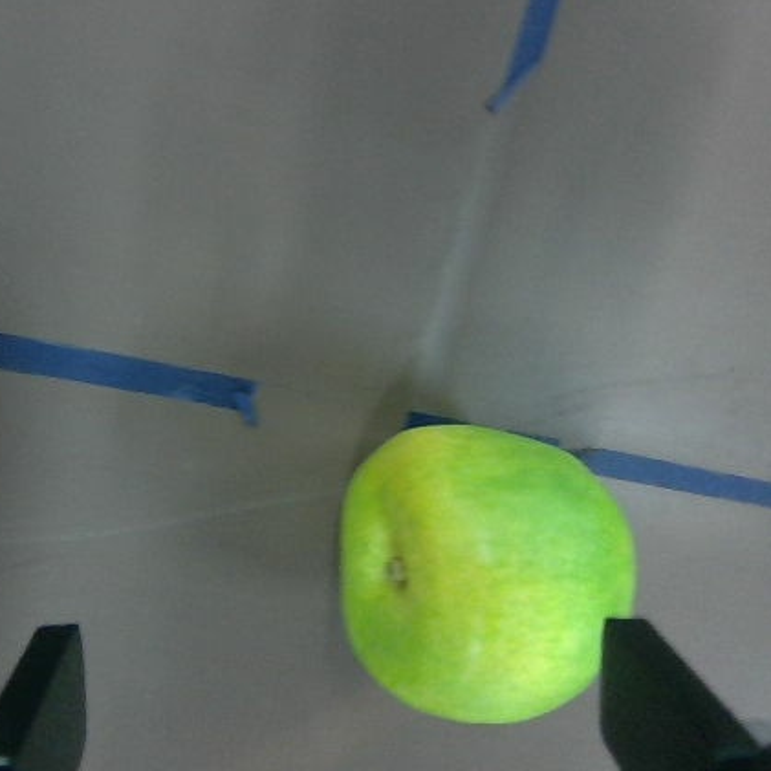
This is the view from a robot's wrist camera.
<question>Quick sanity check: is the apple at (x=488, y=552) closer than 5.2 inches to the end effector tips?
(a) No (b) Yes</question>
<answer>b</answer>
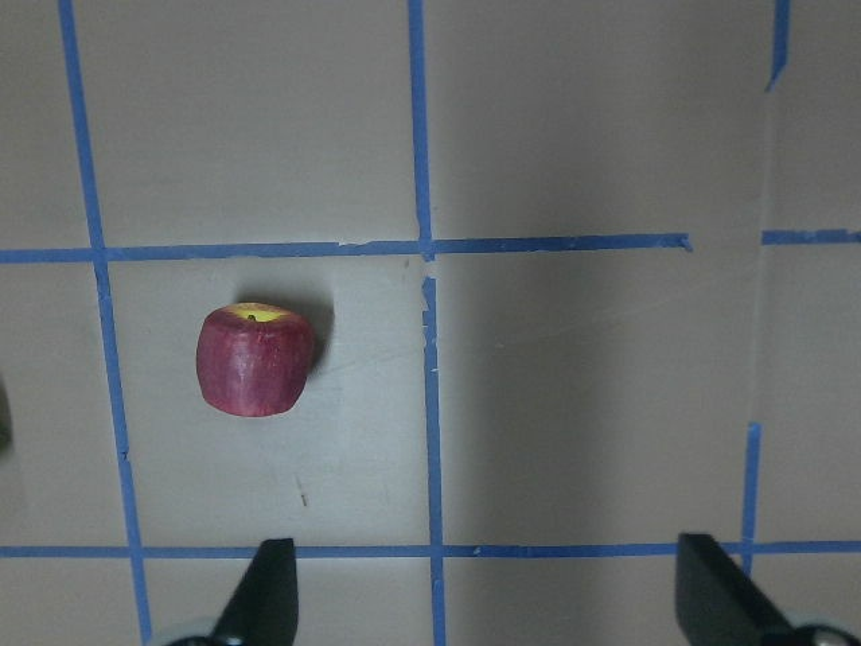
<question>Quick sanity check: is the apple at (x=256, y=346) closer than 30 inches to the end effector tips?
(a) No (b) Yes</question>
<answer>b</answer>
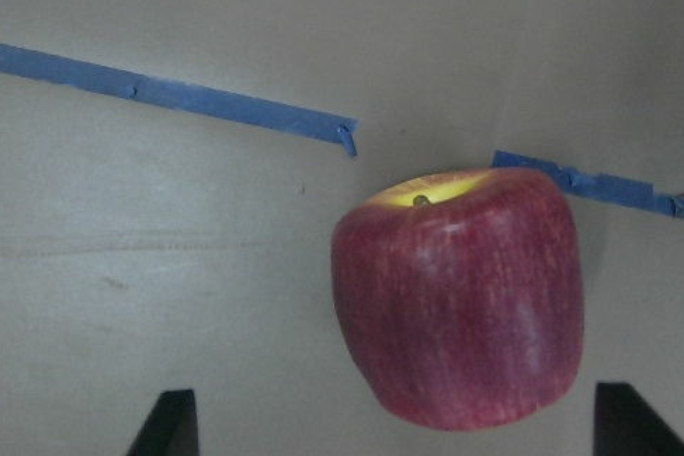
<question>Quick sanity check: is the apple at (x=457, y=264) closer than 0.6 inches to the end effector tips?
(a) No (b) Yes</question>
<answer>a</answer>
